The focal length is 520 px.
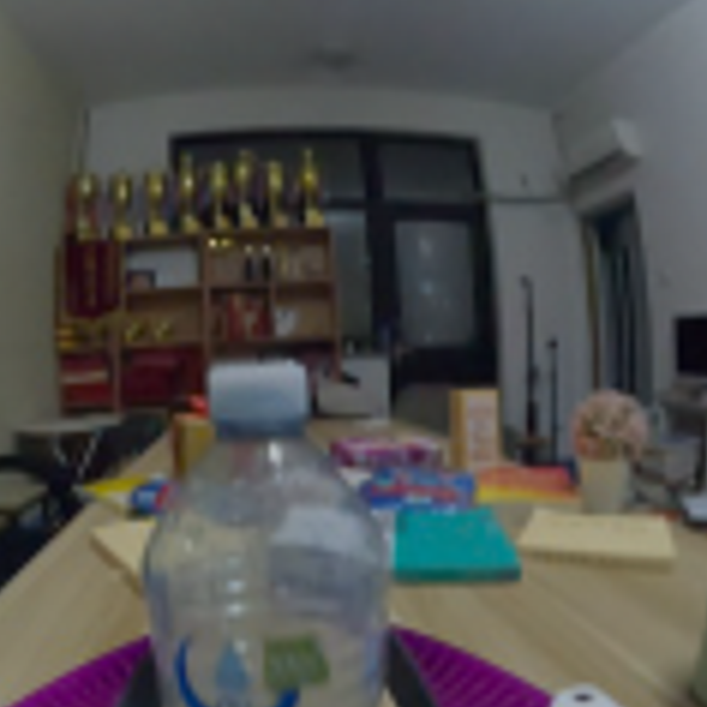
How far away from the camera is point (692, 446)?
208.7cm

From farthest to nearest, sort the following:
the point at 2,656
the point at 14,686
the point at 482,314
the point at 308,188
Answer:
1. the point at 482,314
2. the point at 308,188
3. the point at 2,656
4. the point at 14,686

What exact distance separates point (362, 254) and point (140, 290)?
1.572 m

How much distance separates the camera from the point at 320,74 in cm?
351.6

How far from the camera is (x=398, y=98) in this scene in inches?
151.33

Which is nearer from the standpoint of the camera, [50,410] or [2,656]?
[2,656]

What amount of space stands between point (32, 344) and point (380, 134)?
288.5cm

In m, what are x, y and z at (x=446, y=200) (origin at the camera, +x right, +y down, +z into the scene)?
(0.739, -1.196, 3.919)

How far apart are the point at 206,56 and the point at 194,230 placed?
1.260m

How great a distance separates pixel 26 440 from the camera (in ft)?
8.066

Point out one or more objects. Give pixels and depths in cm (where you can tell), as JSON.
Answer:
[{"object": "clear bottle", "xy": [260, 638]}, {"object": "counter", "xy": [626, 668], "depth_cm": 29.1}]

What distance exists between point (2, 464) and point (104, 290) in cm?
198.7

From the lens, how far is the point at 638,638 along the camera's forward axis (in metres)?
0.330

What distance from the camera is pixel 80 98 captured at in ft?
10.484

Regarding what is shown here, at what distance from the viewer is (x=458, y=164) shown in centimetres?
395.8

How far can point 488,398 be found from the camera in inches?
38.13

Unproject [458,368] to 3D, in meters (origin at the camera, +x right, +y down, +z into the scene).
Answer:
(0.795, 0.096, 3.910)

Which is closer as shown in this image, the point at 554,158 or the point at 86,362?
the point at 86,362
